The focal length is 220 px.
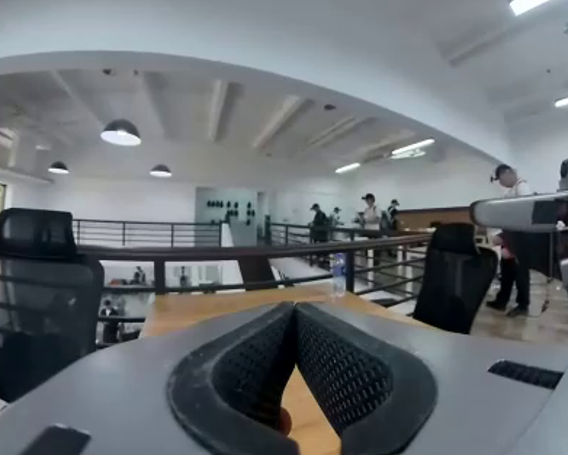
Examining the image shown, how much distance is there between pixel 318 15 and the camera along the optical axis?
1381 mm

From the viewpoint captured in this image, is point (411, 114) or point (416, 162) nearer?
point (411, 114)

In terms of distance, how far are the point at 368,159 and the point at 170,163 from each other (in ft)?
18.385

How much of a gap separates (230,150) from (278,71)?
530.0cm

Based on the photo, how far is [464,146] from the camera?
7.666ft

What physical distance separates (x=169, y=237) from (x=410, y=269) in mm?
6057

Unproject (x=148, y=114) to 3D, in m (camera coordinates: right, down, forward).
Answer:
(-3.164, -2.530, 4.170)

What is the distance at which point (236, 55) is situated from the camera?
115.4 cm

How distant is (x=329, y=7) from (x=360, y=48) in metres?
0.507

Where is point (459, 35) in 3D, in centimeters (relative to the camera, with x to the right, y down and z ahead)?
(235.5, -243.1, 172.5)

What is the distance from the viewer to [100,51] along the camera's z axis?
841mm

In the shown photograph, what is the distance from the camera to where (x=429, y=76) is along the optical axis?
197.9cm

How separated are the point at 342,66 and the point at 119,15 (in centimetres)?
172.9

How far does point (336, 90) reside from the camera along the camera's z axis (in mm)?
1453

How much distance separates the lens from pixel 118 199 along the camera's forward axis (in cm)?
531.4

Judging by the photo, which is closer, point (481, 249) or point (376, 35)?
point (481, 249)

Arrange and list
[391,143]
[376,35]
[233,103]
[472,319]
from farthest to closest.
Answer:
[391,143] → [233,103] → [376,35] → [472,319]

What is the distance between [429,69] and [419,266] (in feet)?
8.243

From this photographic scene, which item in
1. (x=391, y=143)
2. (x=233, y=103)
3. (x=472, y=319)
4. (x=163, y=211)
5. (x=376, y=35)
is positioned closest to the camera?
(x=472, y=319)

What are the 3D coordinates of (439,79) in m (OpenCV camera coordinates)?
(2.034, -1.849, 2.066)

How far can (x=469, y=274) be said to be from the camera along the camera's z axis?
95.8 cm

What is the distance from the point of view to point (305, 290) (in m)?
1.280

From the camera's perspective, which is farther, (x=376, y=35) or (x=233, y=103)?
(x=233, y=103)
